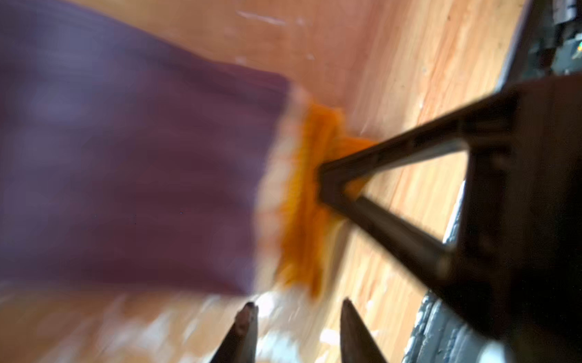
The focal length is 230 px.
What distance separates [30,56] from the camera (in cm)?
7.5

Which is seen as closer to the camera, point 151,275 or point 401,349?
point 151,275

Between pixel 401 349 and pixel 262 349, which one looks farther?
pixel 401 349

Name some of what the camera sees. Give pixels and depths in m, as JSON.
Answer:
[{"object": "purple sock", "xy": [120, 161], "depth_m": 0.088}]

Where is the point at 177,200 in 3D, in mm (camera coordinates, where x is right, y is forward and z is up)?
(-47, 98, -7)

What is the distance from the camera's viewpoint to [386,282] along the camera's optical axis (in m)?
0.159

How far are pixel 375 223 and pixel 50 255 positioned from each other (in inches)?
4.68

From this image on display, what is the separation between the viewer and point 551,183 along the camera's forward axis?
0.049 metres

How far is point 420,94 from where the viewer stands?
146 millimetres

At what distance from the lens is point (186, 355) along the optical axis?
0.361 feet

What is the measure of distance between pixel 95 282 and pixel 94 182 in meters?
0.037

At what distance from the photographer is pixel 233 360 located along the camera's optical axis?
65 millimetres

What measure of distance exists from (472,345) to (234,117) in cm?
29.8

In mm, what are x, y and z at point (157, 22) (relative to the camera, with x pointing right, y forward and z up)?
(-49, 86, 55)

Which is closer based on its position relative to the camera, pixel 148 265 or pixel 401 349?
pixel 148 265

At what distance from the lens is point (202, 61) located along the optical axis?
0.094 metres

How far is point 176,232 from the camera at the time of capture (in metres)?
0.100

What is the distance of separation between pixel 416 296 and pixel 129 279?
7.32 inches
